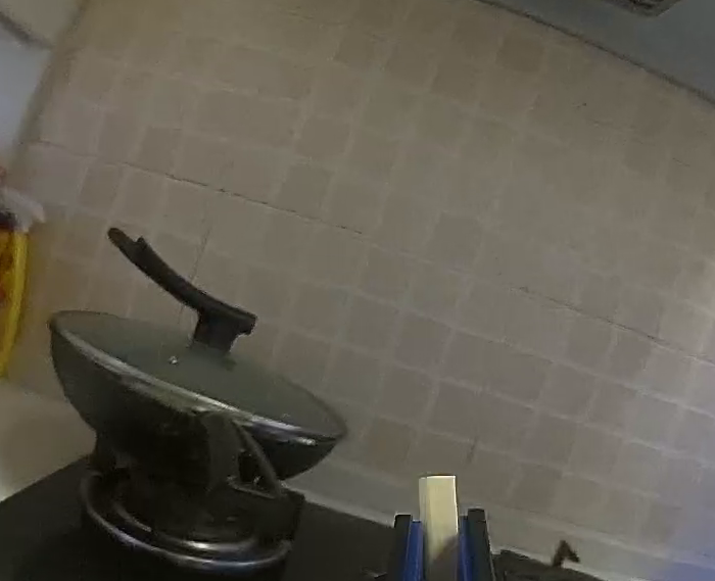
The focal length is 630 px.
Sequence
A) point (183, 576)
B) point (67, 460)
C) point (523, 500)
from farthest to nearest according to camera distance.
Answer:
point (523, 500) → point (67, 460) → point (183, 576)

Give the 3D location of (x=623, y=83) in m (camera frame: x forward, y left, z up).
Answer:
(0.880, -0.398, 0.335)

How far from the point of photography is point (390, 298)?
87.3 centimetres

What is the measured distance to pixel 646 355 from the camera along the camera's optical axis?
2.838 ft

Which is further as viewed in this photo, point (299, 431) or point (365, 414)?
point (365, 414)

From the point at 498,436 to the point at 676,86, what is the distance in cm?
62.4

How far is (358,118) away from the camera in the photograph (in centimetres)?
88.3

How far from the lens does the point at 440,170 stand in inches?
34.61

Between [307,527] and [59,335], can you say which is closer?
[59,335]

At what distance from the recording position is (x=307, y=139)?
0.883m

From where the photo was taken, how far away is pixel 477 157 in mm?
879

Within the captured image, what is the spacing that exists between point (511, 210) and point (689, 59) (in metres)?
0.374

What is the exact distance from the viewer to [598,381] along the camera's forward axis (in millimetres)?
865

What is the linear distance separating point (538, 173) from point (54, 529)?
75.9 centimetres

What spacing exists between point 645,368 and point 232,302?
2.003 ft

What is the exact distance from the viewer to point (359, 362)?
34.24 inches

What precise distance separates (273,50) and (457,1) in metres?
0.284

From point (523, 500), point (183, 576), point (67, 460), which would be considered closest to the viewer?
point (183, 576)

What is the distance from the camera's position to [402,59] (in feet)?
2.906

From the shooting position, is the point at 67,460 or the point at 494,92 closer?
the point at 67,460

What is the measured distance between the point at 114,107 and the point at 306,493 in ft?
2.092

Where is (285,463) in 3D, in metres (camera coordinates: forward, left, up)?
(0.526, 0.064, -0.146)

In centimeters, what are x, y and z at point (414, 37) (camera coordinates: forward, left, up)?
(88.7, -7.4, 38.1)
